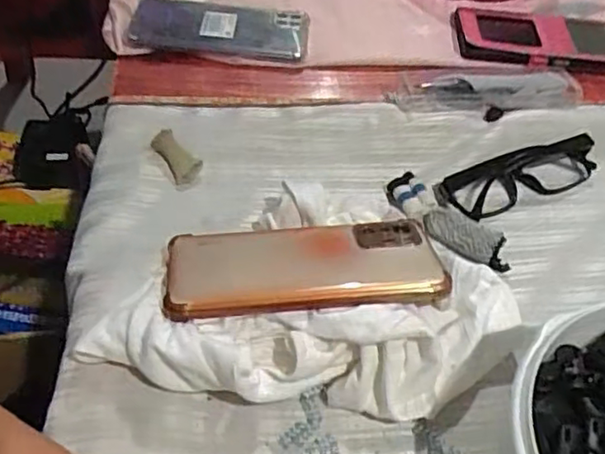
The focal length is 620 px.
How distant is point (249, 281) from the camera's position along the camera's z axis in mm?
362

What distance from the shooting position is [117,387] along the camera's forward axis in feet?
1.12

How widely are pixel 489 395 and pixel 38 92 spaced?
2.386 feet

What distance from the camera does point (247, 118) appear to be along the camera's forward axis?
0.51 metres

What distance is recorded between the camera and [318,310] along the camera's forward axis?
34.7cm

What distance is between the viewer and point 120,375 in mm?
347

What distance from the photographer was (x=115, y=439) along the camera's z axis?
32.6cm

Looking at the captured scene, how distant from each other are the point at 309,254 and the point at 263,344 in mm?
64

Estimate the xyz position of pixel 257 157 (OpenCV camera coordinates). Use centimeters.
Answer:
(-3.5, -5.4, 48.4)

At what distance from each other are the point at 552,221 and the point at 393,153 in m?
0.13

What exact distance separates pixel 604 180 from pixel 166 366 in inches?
14.53

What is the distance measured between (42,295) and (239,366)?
1.743 ft

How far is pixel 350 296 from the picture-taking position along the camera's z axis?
1.152ft

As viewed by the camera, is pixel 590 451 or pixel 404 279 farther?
pixel 404 279

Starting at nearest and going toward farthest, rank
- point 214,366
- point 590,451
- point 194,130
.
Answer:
point 590,451
point 214,366
point 194,130

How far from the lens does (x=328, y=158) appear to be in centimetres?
48.6

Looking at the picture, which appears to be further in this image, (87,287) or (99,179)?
(99,179)

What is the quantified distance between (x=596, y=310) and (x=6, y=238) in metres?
0.68

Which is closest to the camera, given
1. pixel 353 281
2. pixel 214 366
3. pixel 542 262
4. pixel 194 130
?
pixel 214 366

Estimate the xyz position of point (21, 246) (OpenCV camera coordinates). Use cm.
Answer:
(-33.9, 2.3, 75.0)

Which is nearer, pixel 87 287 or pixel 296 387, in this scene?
pixel 296 387

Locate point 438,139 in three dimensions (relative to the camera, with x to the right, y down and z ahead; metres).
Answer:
(0.109, -0.070, 0.498)

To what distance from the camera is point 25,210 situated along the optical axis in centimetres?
79.7
